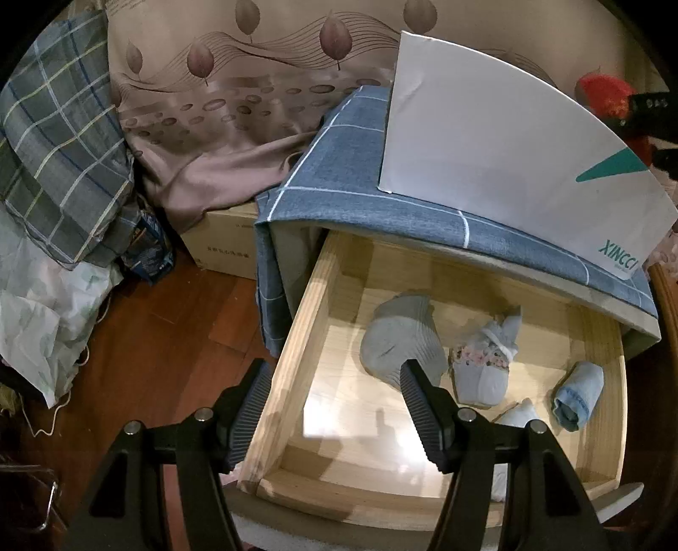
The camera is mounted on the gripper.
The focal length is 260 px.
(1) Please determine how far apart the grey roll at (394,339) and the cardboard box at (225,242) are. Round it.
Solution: A string stretched from the grey roll at (394,339) to the cardboard box at (225,242) would measure 0.48 m.
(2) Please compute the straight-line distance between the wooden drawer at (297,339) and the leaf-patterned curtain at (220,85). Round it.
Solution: The vector from the wooden drawer at (297,339) to the leaf-patterned curtain at (220,85) has a length of 0.53 m.
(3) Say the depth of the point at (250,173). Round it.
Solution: From the viewpoint of this photo, the point at (250,173) is 0.50 m away.
